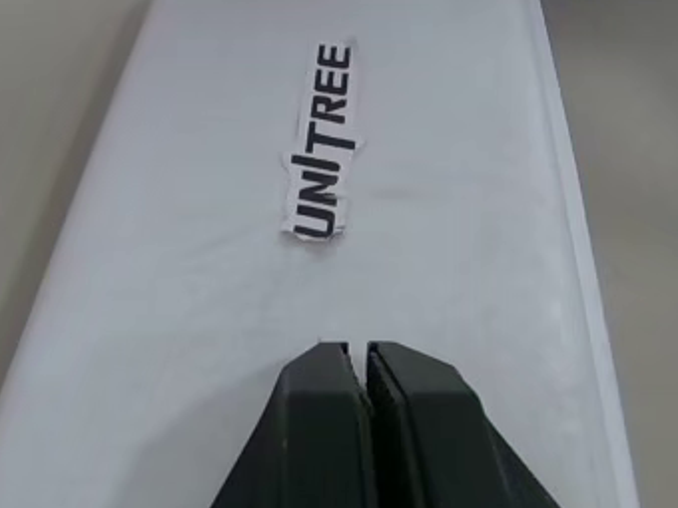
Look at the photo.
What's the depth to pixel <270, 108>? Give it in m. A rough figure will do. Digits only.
0.14
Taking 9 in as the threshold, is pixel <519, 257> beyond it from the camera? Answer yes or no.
No
